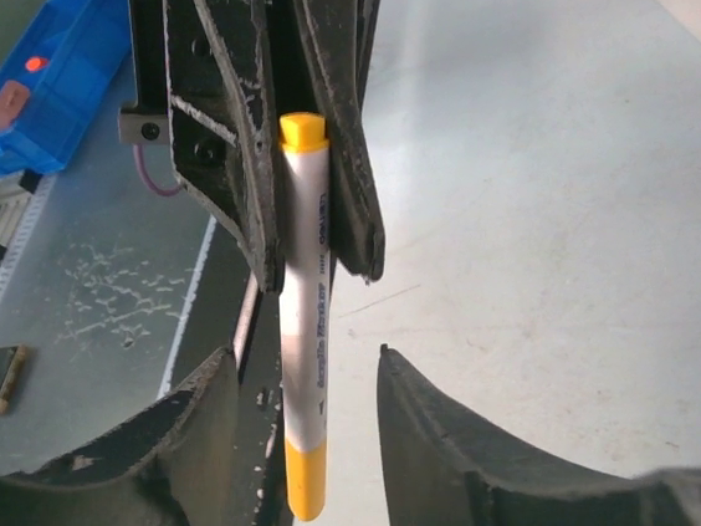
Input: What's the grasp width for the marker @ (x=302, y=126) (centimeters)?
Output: Approximately 1.2 cm.
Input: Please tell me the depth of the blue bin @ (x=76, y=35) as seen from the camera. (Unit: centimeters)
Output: Approximately 75.9 cm.
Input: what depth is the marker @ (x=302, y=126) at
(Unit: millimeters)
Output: Approximately 118 mm.
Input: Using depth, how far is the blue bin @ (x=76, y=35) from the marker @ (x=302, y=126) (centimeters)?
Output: Approximately 79.8 cm.
